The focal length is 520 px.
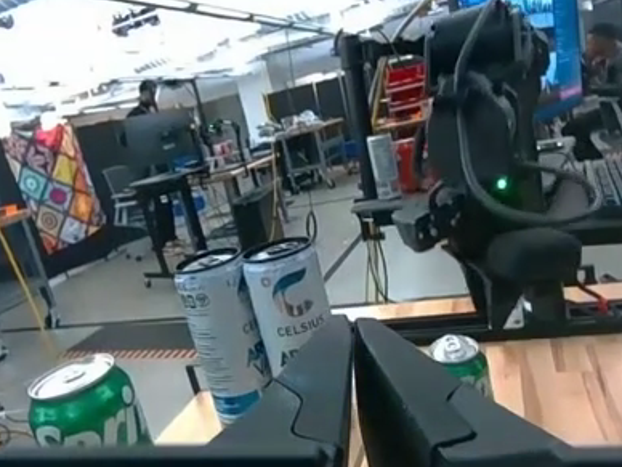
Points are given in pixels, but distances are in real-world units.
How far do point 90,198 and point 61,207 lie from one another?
29.6cm

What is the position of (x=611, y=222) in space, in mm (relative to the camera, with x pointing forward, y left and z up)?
(996, -575, 21)

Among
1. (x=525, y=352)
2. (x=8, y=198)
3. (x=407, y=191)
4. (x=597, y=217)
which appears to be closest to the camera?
(x=525, y=352)

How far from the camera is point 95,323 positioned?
390.0cm

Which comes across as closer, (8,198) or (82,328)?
(82,328)

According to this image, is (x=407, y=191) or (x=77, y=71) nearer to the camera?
(x=407, y=191)

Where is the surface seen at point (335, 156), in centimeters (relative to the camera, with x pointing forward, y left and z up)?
(594.2, -27.8, 87.1)

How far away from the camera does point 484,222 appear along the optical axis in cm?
43.4

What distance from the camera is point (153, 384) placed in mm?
2759

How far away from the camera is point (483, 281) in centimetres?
46.9

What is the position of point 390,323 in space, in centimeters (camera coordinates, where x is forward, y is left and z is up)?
(89.6, -13.6, -15.5)

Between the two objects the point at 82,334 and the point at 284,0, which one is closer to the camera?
the point at 82,334

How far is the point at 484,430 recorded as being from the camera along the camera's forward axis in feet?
0.197

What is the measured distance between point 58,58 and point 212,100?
57.71 inches

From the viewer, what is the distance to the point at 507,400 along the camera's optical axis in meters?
0.639

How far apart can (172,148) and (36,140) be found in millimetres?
1740

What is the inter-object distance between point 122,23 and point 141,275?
7.968 feet

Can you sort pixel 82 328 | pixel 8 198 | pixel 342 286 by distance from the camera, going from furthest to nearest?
pixel 8 198
pixel 82 328
pixel 342 286

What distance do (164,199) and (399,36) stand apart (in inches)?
145.27

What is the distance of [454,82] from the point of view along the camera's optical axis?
0.399m

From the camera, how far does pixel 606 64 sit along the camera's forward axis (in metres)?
4.394

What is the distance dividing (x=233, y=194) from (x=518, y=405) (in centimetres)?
447.8

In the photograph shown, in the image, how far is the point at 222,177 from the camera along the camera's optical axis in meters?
4.748
